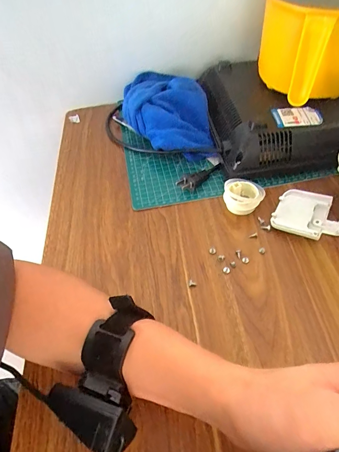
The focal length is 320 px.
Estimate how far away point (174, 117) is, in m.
0.490
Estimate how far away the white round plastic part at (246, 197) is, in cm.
43.0
